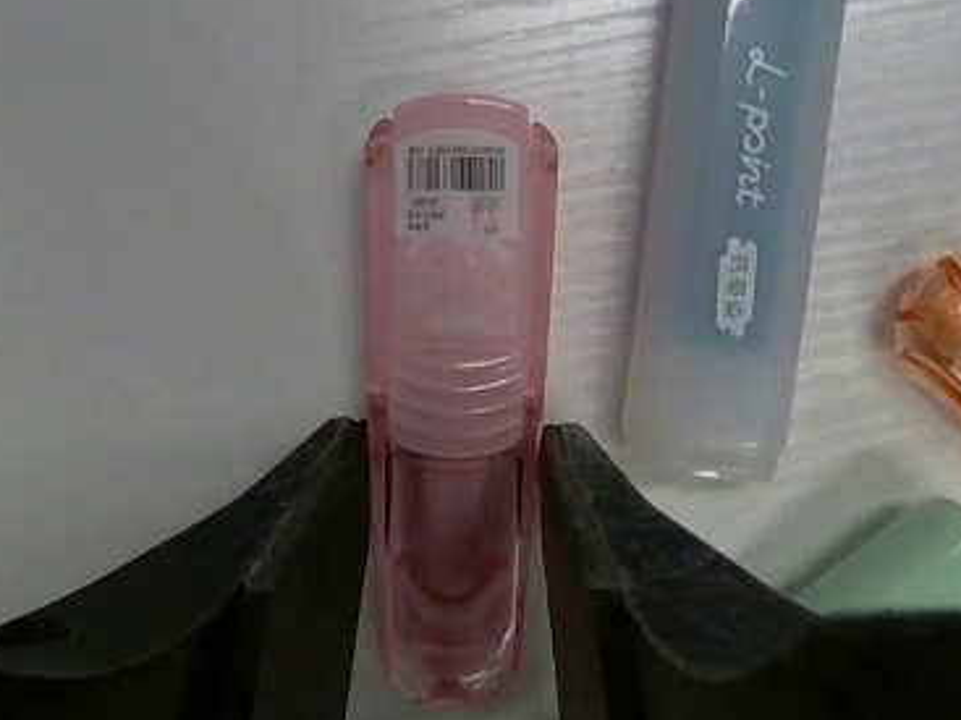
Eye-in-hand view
width of the pink marker (cm): 2.4
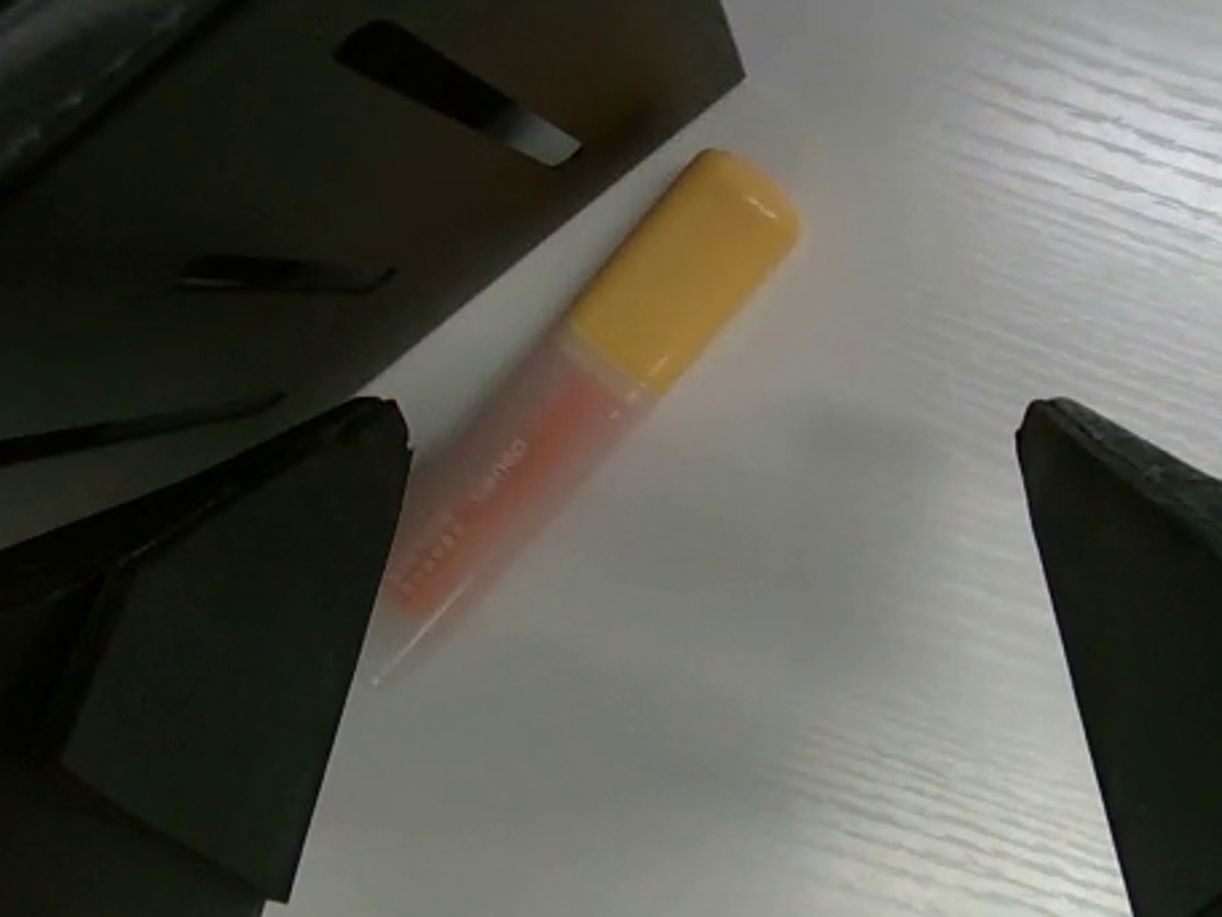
width of the orange-capped marker (cm): 2.3
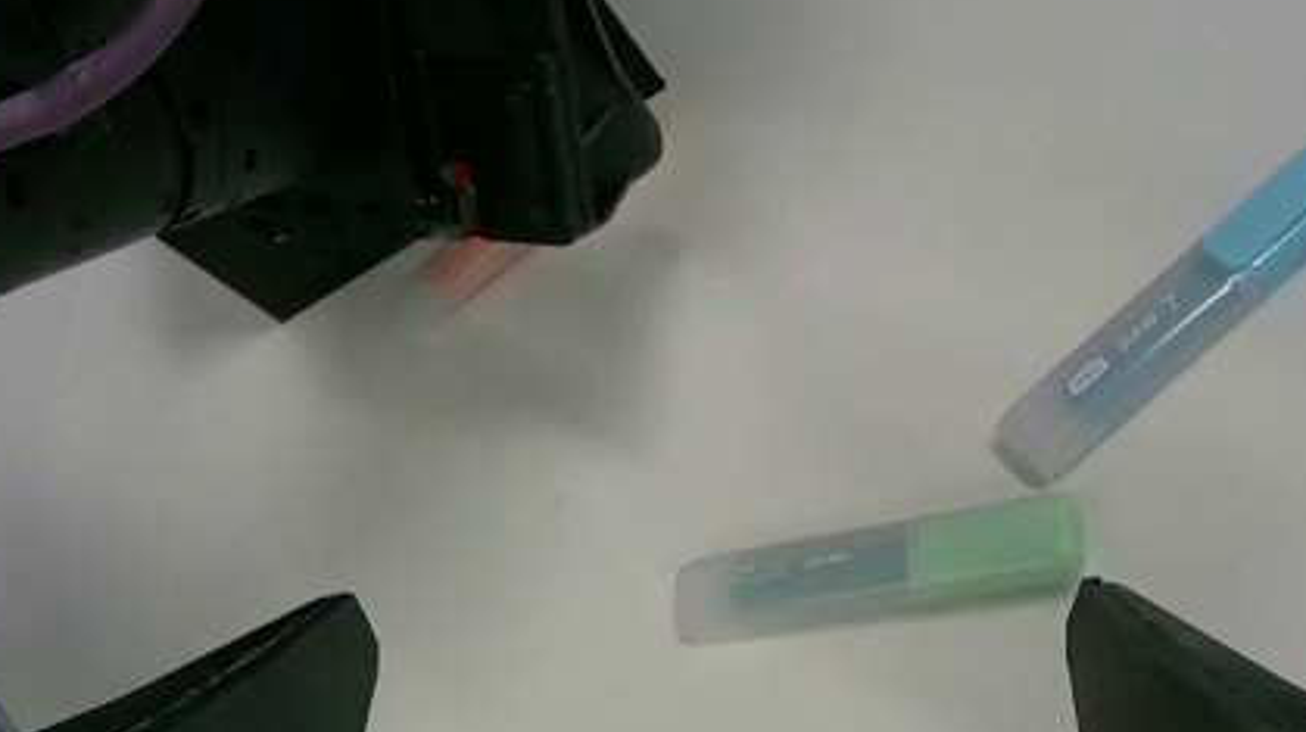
width of the green marker seen at (1020, 543) (cm): 2.3
